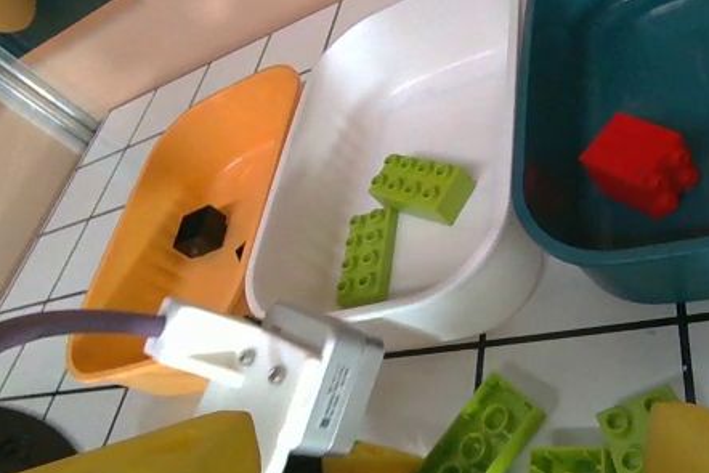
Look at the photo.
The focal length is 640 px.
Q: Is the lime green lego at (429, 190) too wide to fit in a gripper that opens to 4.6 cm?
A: no
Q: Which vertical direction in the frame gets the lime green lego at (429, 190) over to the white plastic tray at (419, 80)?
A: up
